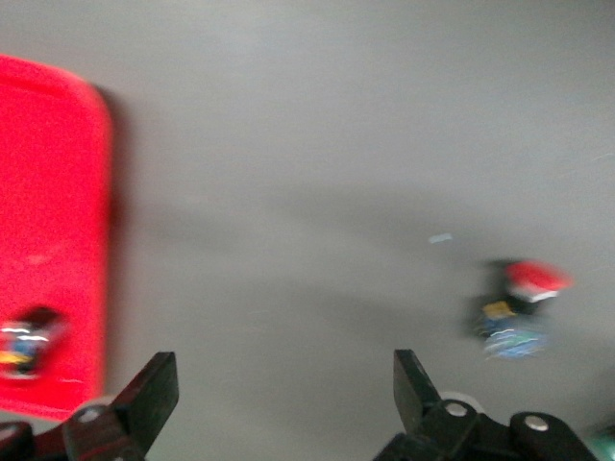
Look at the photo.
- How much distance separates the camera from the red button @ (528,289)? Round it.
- 30 cm
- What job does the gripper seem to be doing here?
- Sorting small parts
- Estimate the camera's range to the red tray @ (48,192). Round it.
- 32 cm
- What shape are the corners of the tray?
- Rounded
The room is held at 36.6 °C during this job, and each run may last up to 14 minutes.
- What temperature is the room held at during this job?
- The room is held at 36.6 °C.
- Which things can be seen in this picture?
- A red tray with a small dark item on it, a blurry red-topped item, a tiny pale scrap, part of something teal and two black gripper fingers are on or above a grey surface.
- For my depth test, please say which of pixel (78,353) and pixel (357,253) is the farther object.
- pixel (78,353)
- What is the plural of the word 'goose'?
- Geese
